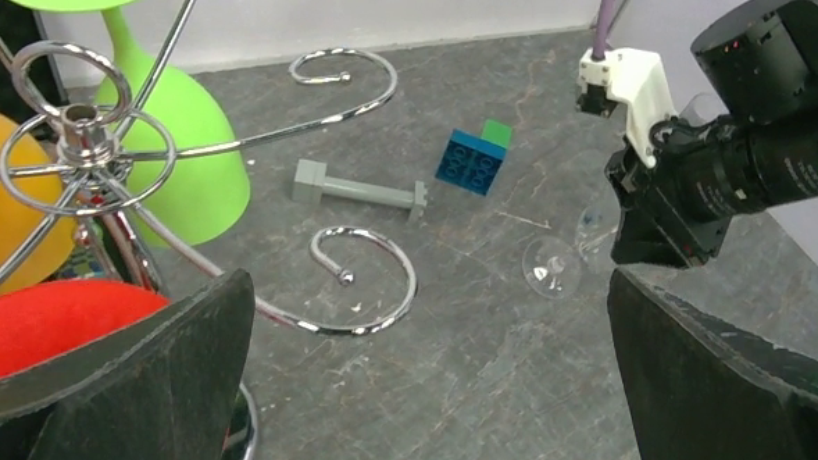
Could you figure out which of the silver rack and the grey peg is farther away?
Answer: The grey peg, by depth.
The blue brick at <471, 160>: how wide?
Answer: My estimate is 62mm.
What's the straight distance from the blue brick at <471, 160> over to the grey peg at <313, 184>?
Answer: That's roughly 177mm.
